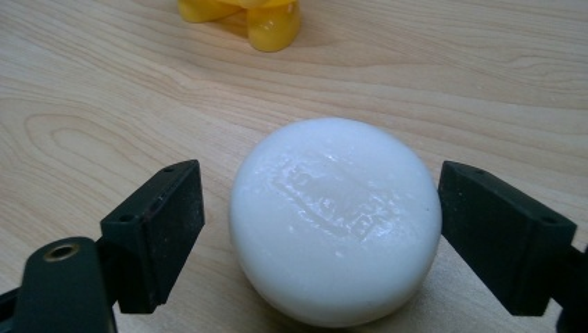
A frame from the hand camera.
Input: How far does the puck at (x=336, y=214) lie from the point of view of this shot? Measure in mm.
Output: 84
